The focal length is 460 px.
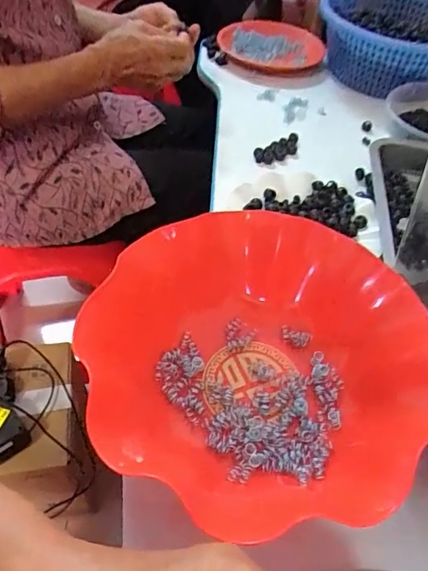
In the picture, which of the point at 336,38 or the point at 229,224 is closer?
the point at 229,224

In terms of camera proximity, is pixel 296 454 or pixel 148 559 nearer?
pixel 148 559

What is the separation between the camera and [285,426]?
0.315 meters

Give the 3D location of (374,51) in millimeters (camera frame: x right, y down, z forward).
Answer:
(252, -365, 745)

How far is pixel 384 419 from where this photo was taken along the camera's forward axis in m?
0.296

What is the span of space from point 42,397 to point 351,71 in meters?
0.752

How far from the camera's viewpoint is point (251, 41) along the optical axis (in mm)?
904

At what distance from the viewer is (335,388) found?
336 mm

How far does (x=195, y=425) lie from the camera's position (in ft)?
1.037

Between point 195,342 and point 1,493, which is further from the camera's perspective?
point 195,342

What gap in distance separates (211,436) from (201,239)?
0.145 meters

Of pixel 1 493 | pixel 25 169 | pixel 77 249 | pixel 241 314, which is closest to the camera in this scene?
pixel 1 493

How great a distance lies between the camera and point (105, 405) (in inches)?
10.73

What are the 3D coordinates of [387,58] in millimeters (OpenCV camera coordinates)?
(275, -357, 750)

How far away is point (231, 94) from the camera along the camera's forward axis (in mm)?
786

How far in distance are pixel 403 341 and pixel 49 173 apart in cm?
54.3

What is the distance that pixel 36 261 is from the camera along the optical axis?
31.44 inches

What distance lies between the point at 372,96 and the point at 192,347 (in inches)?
26.49

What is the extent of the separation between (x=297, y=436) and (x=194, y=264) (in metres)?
0.146

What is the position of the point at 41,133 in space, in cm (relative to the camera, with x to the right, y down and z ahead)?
(-24.2, -21.3, 67.7)

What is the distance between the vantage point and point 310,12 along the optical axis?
168.0cm

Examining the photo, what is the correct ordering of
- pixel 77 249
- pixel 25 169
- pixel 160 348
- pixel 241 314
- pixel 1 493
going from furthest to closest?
pixel 77 249 → pixel 25 169 → pixel 241 314 → pixel 160 348 → pixel 1 493
